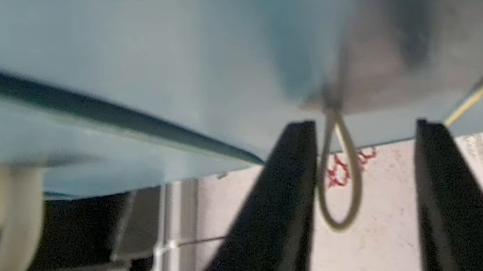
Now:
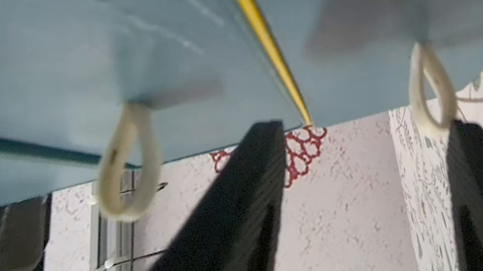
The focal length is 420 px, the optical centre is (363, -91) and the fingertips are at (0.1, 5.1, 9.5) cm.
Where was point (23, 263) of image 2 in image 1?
[143, 246]
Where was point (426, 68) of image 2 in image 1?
out of view
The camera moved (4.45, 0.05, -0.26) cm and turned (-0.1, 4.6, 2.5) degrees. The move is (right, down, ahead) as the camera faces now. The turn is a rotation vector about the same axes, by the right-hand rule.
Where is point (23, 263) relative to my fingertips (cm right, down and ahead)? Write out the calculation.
Same point in image 1: (143, 246)
Lens distortion: small
Corrected for the turn = (143, 246) rotated by (0.1, -4.6, -2.5) degrees = (114, 271)
Disparity in x = 114 - 23 = 91 px
Pixels from centre = 114 - 363 = -249 px
Depth = (focal length * move right - pixels from centre * move ahead) / disparity = (420 * 4.45 - (-249) * (-0.26)) / 91 = (1869 - 64.74) / 91 = 1804.26 / 91 = 19.8 cm
Right of the camera ≈ -16.1 cm
Down from the camera ≈ 15.6 cm
From the fingertips = (right, down, depth) - fingertips = (-16.1, 15.6, 19.8) - (0.1, 5.1, 9.5) = (-16.2, 10.5, 10.3) cm
Between the fingers? no
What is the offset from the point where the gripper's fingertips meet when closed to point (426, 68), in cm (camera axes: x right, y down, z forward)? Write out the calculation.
Same point in image 1: out of view, so can't triangulate
Depth ≈ 10.9 cm
Right of the camera ≈ 1.6 cm
Down from the camera ≈ 3.8 cm
From the fingertips = (right, down, depth) - fingertips = (1.6, 3.8, 10.9) - (0.1, 5.1, 9.5) = (1.5, -1.3, 1.4) cm
Between the fingers? no
